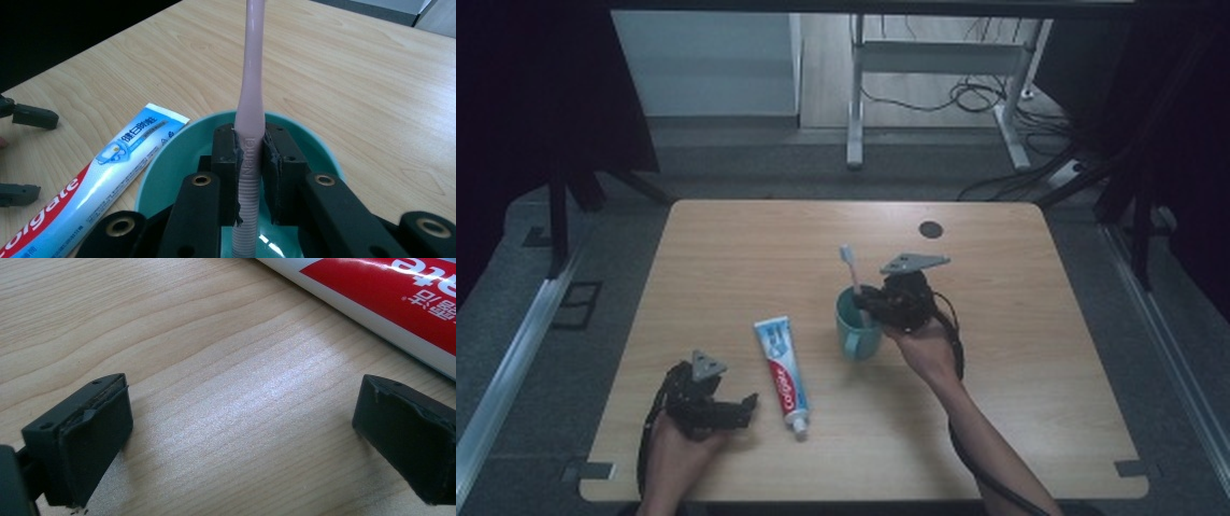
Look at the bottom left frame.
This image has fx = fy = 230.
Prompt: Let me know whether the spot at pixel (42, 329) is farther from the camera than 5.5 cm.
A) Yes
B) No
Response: A

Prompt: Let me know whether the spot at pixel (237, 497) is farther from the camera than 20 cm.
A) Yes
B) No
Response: B

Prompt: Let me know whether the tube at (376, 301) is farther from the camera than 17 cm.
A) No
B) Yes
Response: A

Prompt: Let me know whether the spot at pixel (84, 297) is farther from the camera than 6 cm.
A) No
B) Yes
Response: B

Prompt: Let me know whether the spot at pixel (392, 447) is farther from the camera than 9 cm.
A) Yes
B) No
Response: B

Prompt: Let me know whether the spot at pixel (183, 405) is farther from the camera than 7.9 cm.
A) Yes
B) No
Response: A

